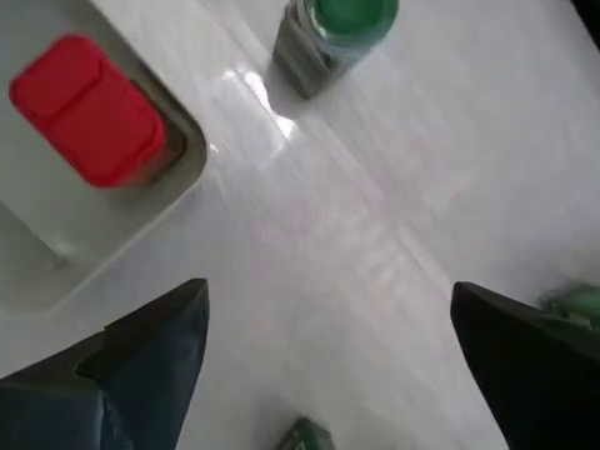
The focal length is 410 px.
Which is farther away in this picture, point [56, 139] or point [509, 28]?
point [509, 28]

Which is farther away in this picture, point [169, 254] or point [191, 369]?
point [169, 254]

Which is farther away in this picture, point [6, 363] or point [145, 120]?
point [6, 363]

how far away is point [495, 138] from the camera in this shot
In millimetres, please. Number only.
318

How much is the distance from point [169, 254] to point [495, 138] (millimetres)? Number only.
262

